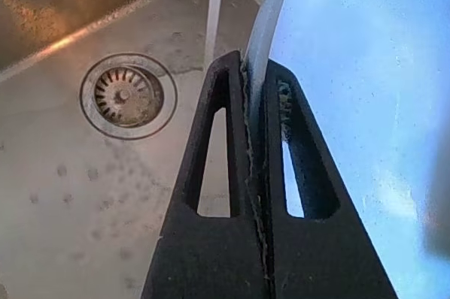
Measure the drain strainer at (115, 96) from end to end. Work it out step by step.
Real size: about 12.0 cm
Edge pixels: (80, 96), (176, 96)
Size in the image = 176 - 80 = 96 px
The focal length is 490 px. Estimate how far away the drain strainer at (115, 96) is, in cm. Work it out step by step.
Distance = focal length * real size / size in the image = 490 * 12.0 / 96 = 61.2 cm
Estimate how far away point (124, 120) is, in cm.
60.5
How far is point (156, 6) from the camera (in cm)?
68.5
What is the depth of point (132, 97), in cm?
62.0
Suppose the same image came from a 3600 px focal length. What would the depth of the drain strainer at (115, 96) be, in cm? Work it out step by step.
Distance = focal length * real size / size in the image = 3600 * 12.0 / 96 = 450.0 cm
